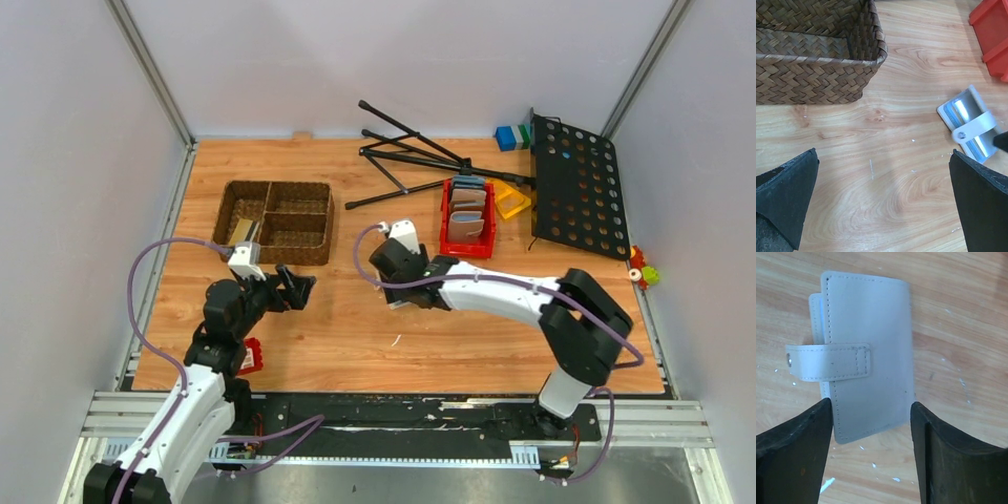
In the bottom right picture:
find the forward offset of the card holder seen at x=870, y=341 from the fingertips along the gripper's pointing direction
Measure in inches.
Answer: 1.4
